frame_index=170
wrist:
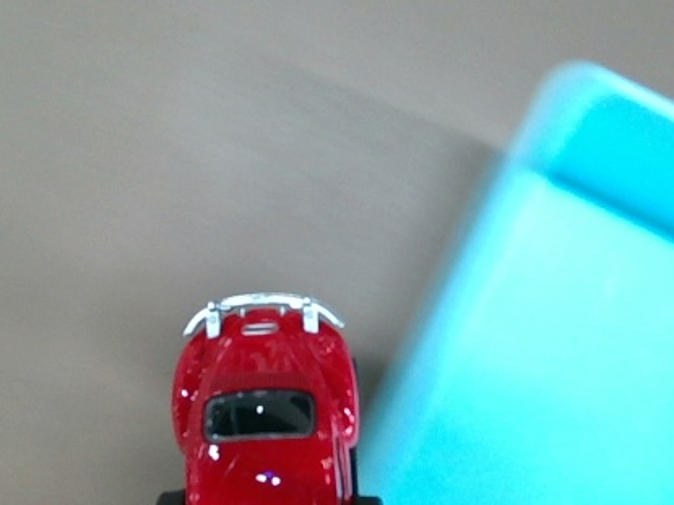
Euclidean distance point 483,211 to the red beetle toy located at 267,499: 212 millimeters
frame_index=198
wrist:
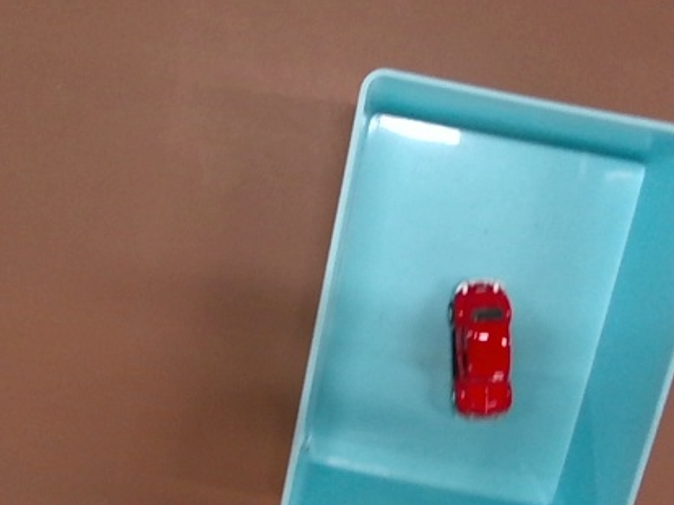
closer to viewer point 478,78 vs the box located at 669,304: The box located at 669,304
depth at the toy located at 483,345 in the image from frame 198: 463 millimeters
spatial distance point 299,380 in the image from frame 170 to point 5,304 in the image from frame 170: 229 millimeters
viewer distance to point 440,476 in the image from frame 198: 526 millimeters
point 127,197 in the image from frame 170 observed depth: 307 millimeters
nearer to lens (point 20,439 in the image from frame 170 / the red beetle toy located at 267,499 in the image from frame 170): The red beetle toy located at 267,499 in the image from frame 170
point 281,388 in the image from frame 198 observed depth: 521 millimeters
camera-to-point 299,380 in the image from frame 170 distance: 141 millimeters
